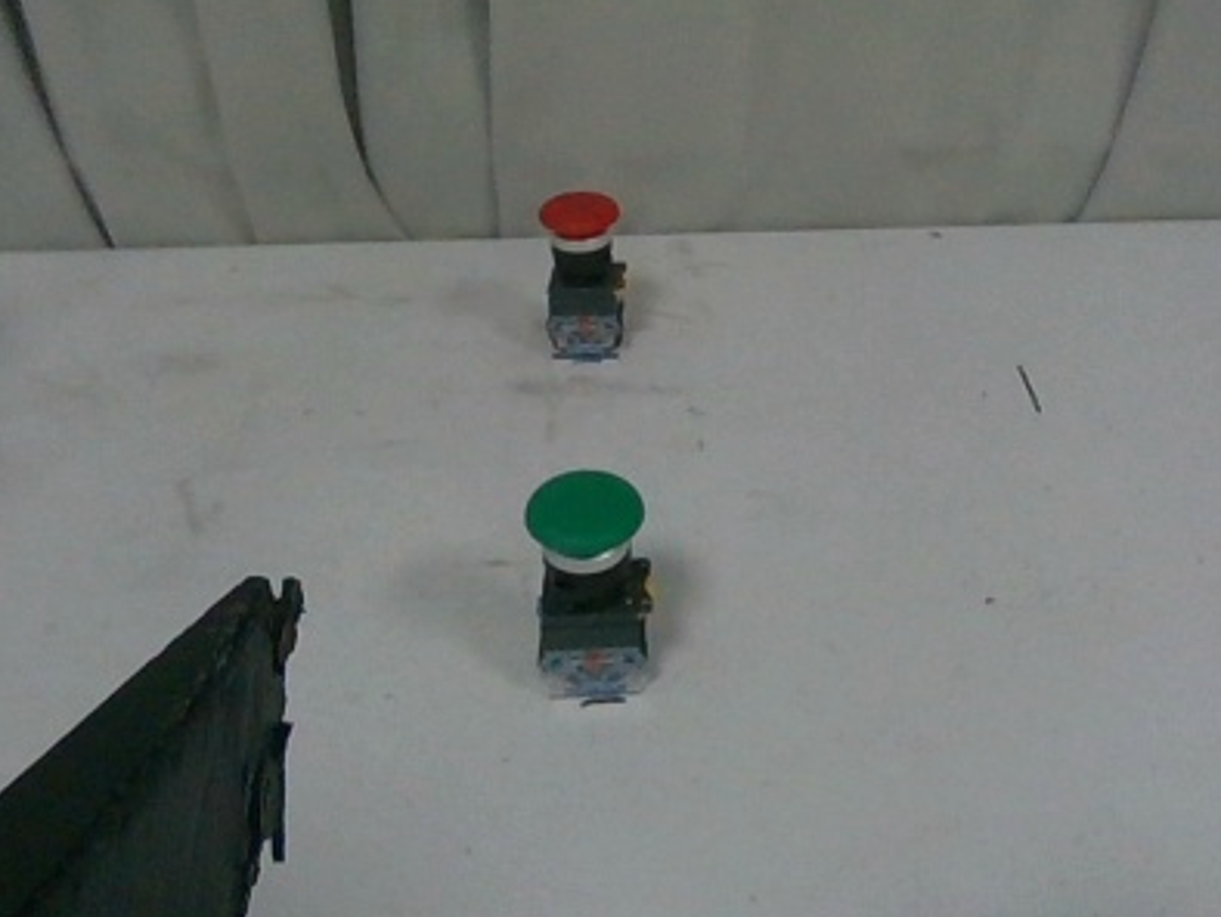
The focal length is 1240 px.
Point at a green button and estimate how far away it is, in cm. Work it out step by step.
Location: (584, 515)
Edges: (525, 515), (643, 515)
Span in pixels = 643 − 525 = 118 px
True span ≈ 3.7 cm
Distance = focal length × true span ÷ span in pixels = 1240 × 3.7 ÷ 118 = 38.9 cm
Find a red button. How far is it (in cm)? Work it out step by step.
Location: (574, 215)
Edges: (540, 216), (618, 216)
Span in pixels = 618 − 540 = 78 px
True span ≈ 3.6 cm
Distance = focal length × true span ÷ span in pixels = 1240 × 3.6 ÷ 78 = 57.2 cm
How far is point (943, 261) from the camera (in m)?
0.683
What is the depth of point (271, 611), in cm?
9.7
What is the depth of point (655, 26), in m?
0.628
